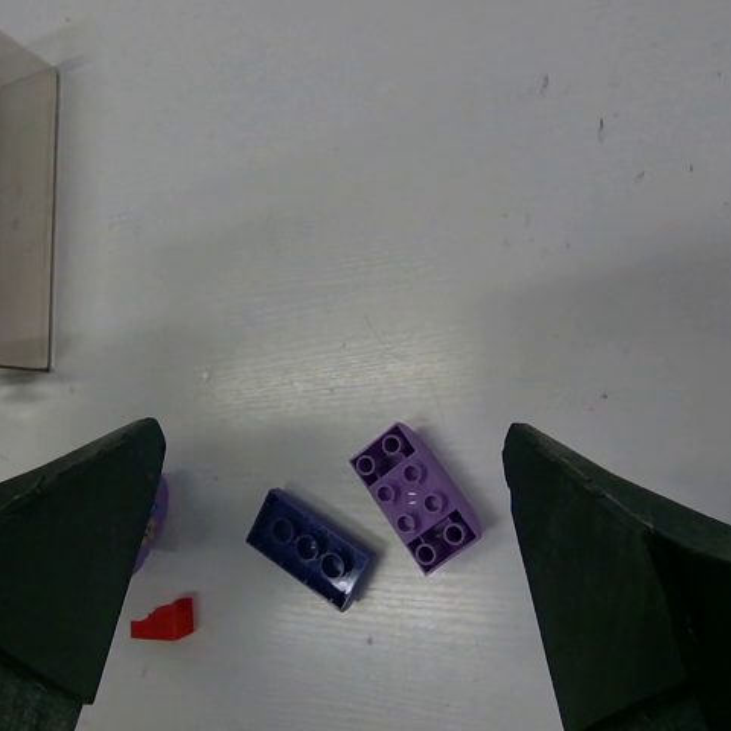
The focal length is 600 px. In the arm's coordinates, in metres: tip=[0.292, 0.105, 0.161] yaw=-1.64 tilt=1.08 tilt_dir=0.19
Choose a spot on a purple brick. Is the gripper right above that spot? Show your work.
Purple brick: pixel (408, 483)
Going straight down, the gripper lands at: (481, 443)
Error right in the image ≈ -0.030 m
Error up in the image ≈ -0.018 m
Image right, in the arm's axes = (cos(yaw), sin(yaw)) = (cos(-1.64), sin(-1.64)) = (-0.069, -0.998)
Image up, in the arm's axes = (-sin(yaw), cos(yaw)) = (0.998, -0.069)
Move = error right · image right + error up · image up = -0.030 · (-0.069, -0.998) + (-0.018) · (0.998, -0.069) = (-0.016, 0.031) m
New position = tip + move = (0.292, 0.105) + (-0.016, 0.031) = (0.276, 0.136) m
Length of the move = √((-0.016)² + 0.031²) = 0.035 m
Lined up (within 0.02 m)? 0.035 ≥ 0.02, so no
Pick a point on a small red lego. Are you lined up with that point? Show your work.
Small red lego: pixel (168, 623)
Going straight down, the gripper lands at: (481, 443)
Error right in the image ≈ -0.173 m
Error up in the image ≈ -0.099 m
Image right, in the arm's axes = (cos(yaw), sin(yaw)) = (cos(-1.64), sin(-1.64)) = (-0.069, -0.998)
Image up, in the arm's axes = (-sin(yaw), cos(yaw)) = (0.998, -0.069)
Move = error right · image right + error up · image up = -0.173 · (-0.069, -0.998) + (-0.099) · (0.998, -0.069) = (-0.087, 0.179) m
New position = tip + move = (0.292, 0.105) + (-0.087, 0.179) = (0.205, 0.284) m
Length of the move = √((-0.087)² + 0.179²) = 0.199 m
Lined up (within 0.02 m)? 0.199 ≥ 0.02, so no
